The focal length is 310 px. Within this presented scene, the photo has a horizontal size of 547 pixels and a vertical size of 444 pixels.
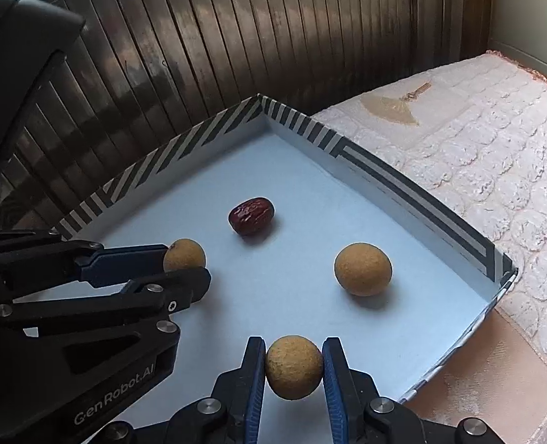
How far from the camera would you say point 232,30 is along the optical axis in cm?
29.3

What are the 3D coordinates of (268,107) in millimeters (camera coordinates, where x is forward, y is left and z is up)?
(239, 5, 95)

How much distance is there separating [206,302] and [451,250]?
0.459ft

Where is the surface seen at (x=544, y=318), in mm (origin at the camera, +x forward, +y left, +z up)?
(118, -156, -48)

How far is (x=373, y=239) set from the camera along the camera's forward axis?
0.173 meters

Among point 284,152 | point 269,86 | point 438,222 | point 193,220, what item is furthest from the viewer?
point 269,86

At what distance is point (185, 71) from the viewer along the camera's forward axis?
0.963 ft

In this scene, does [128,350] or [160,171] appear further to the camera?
[160,171]

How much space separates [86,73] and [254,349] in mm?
288

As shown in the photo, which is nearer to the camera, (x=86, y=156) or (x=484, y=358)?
(x=484, y=358)

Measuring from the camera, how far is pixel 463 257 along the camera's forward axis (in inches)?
5.41

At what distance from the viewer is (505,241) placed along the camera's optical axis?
0.509 feet

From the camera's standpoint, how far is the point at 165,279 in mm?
128

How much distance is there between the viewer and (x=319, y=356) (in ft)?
0.353

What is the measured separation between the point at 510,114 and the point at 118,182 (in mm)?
380

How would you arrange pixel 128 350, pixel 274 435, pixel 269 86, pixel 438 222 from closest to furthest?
1. pixel 128 350
2. pixel 274 435
3. pixel 438 222
4. pixel 269 86

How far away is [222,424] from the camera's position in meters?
0.068

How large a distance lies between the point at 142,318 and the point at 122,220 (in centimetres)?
15.7

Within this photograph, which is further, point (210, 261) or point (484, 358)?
point (210, 261)

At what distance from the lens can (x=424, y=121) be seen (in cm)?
24.5

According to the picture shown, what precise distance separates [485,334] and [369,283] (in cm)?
7.2

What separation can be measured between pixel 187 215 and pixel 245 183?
0.048 m

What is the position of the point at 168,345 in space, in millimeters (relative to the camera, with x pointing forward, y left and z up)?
(86, 33, -37)
